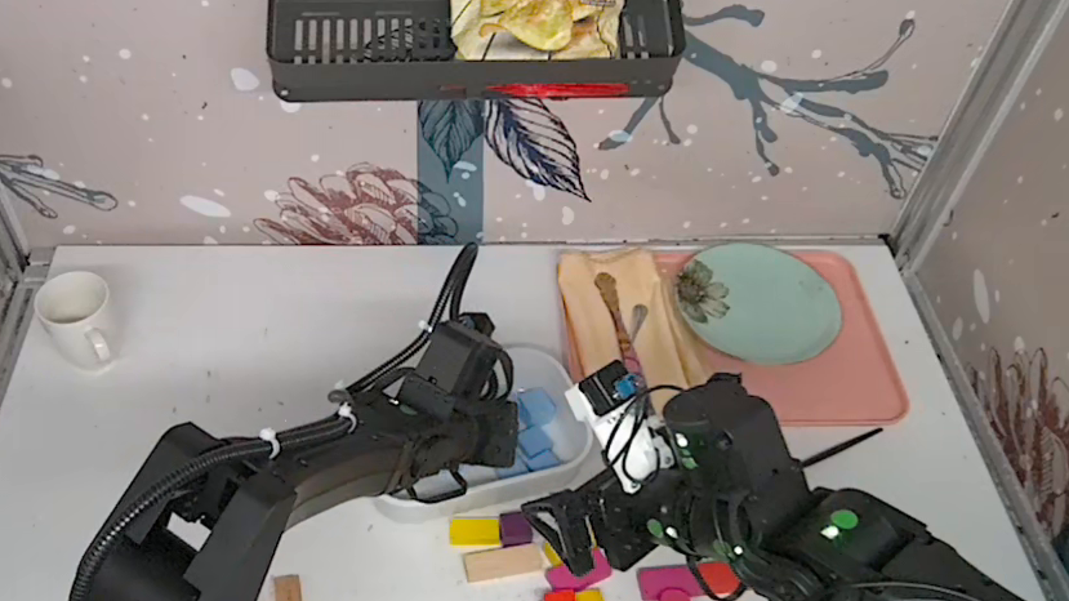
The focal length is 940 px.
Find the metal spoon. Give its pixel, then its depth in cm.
(606, 284), 117.9 cm
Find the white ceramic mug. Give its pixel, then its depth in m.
(71, 305), 1.075 m
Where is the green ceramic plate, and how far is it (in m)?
(780, 312), 1.145 m
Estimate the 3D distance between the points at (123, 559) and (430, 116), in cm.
72.2
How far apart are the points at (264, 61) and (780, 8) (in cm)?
56.3
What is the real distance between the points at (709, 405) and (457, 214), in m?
0.666
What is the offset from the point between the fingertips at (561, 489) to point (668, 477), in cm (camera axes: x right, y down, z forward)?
6.2, -2.7, -10.5
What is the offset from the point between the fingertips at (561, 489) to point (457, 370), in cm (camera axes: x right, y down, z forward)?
-8.9, -10.1, -1.1
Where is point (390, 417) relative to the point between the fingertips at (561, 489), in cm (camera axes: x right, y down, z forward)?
-14.4, -6.7, -5.8
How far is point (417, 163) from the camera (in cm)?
117.6
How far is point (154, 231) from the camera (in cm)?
124.5
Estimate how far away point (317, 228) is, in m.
1.245
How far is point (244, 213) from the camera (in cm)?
122.8
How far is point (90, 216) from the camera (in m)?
1.222
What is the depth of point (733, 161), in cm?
117.9
